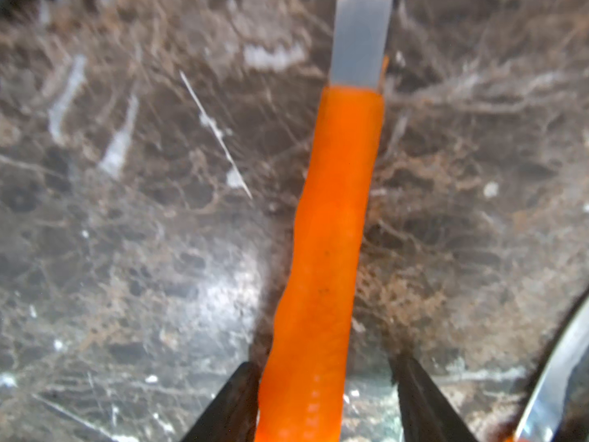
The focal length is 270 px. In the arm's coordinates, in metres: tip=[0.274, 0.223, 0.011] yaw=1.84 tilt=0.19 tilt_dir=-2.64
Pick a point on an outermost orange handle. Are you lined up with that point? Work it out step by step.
Outermost orange handle: pixel (287, 399)
Going straight down, the gripper lands at: (330, 375)
Offset right in the picture ≈ -0.012 m
Offset up in the picture ≈ 0.005 m, ignoring height (the point only appears below the landing spot because of the viewpoint)
Picture right, in the arm's axes = (cos(yaw), sin(yaw)) = (cos(1.84), sin(1.84)) = (-0.266, 0.964)
Picture up, in the arm's axes = (-sin(yaw), cos(yaw)) = (-0.964, -0.266)
Move = offset right × picture right + offset up × picture up = -0.012 × (-0.266, 0.964) + 0.005 × (-0.964, -0.266) = (-0.002, -0.013) m
Target = tip + move = (0.274, 0.223) + (-0.002, -0.013) = (0.272, 0.210) m
Distance to move = √((-0.002)² + (-0.013)²) = 0.013 m
Lined up (within 0.02 m)? 0.013 < 0.02, so yes
